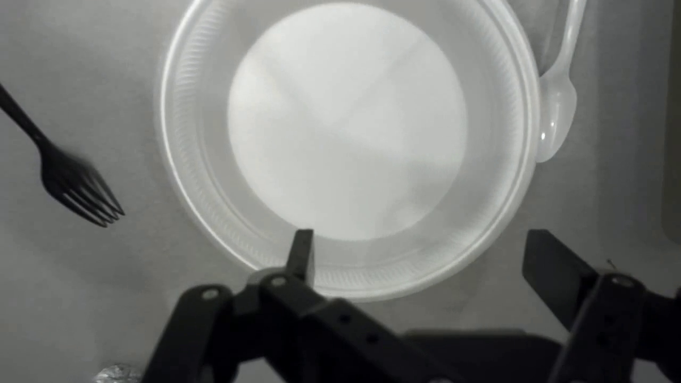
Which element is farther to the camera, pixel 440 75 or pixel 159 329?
pixel 159 329

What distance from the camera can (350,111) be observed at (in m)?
0.24

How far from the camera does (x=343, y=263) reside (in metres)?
0.27

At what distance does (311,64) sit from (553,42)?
13.8cm

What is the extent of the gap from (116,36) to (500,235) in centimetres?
28.0

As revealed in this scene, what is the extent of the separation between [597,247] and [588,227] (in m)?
0.02

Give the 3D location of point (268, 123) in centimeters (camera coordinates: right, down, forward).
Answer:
(-4.8, -4.5, 25.1)

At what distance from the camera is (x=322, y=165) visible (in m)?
0.26

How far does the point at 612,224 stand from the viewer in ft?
0.84

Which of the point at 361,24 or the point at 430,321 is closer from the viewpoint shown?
the point at 361,24

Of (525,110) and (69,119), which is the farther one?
(69,119)

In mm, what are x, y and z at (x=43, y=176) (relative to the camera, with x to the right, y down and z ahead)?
(-209, -12, 272)

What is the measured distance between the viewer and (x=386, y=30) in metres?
0.22

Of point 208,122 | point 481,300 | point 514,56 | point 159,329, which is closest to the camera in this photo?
point 514,56

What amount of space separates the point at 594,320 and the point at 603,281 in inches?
1.21

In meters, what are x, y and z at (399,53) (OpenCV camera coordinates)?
(0.032, -0.080, 0.225)

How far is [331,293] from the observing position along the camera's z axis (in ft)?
0.86

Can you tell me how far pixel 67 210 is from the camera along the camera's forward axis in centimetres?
29.7

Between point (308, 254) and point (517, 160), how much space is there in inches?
5.92

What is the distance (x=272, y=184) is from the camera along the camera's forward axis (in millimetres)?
266

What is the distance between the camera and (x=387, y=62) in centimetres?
22.9

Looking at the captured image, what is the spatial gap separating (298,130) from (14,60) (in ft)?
0.63

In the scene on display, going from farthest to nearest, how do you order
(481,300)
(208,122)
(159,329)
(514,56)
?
(159,329) → (481,300) → (208,122) → (514,56)
